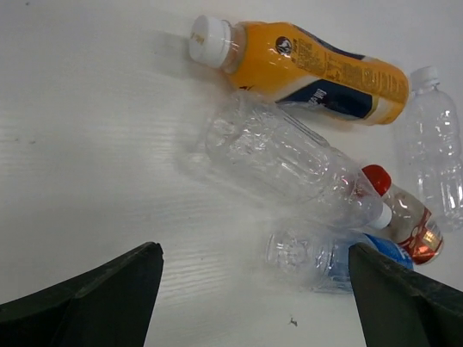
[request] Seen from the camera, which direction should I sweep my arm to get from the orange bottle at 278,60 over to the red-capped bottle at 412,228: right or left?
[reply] right
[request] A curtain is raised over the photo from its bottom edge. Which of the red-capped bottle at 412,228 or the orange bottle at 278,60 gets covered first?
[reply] the red-capped bottle
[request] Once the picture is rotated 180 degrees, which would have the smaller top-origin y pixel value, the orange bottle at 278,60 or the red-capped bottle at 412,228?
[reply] the red-capped bottle
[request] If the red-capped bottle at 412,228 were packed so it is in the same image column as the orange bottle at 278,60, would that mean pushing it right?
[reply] no
